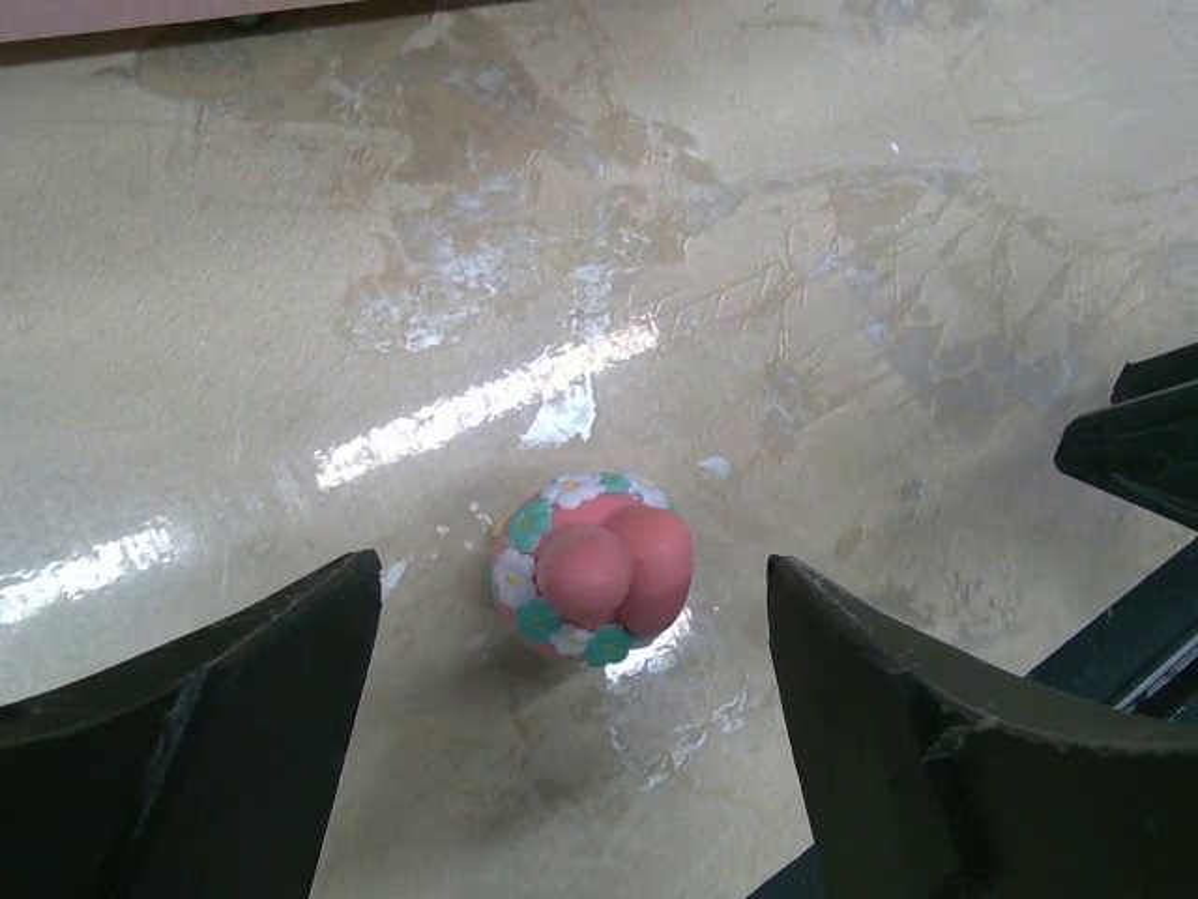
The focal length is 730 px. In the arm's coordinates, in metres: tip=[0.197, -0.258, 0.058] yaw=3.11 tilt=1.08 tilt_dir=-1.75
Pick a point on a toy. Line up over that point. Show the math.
Toy: pixel (592, 560)
Going straight down, the gripper lands at: (570, 575)
Offset right in the image ≈ -0.001 m
Offset up in the image ≈ 0.002 m
Image right, in the arm's axes = (cos(yaw), sin(yaw)) = (cos(3.11), sin(3.11)) = (-1.000, 0.032)
Image up, in the arm's axes = (-sin(yaw), cos(yaw)) = (-0.032, -1.000)
Move = offset right × image right + offset up × image up = -0.001 × (-1.000, 0.032) + 0.002 × (-0.032, -1.000) = (0.001, -0.002) m
New position = tip + move = (0.197, -0.258) + (0.001, -0.002) = (0.198, -0.260) m
Length of the move = √(0.001² + (-0.002)²) = 0.002 m
Lined up before the move (within 0.02 m)? 0.002 < 0.02, so yes
